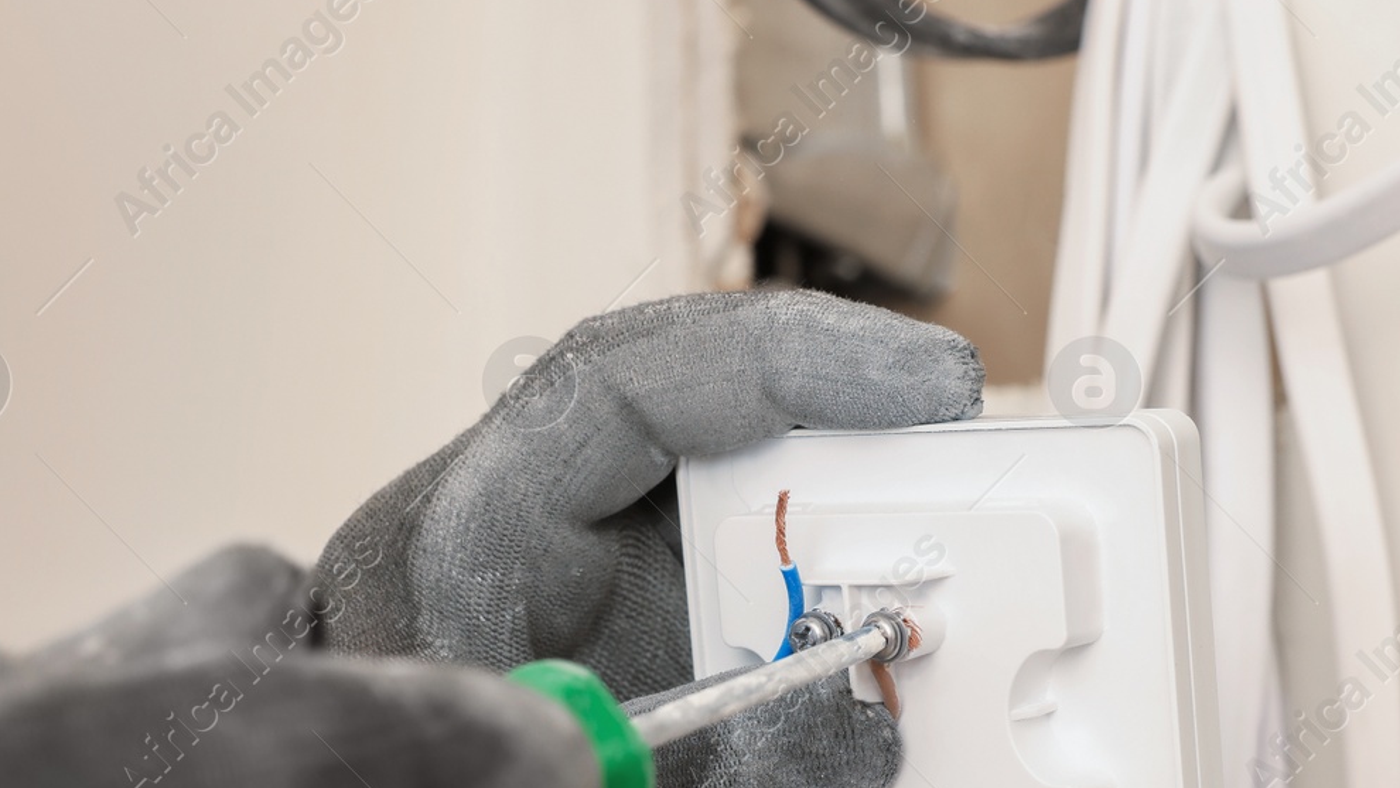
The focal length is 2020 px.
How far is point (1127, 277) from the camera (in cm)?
43.1
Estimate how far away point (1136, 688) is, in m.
0.332
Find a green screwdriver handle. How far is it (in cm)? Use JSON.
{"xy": [608, 753], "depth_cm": 23.9}
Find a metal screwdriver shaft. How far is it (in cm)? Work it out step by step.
Position in the image: (774, 681)
Opposite edges: (642, 732), (907, 626)
Span in pixels = √((907 − 642)² + (732 − 626)²) = 285 px
Real span ≈ 4.2 cm
Distance = focal length × real span ÷ span in pixels = 2020 × 4.2 ÷ 285 = 29.8 cm
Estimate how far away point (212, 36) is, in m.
0.460
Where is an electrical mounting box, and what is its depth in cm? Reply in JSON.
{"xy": [989, 696], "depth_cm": 33.3}
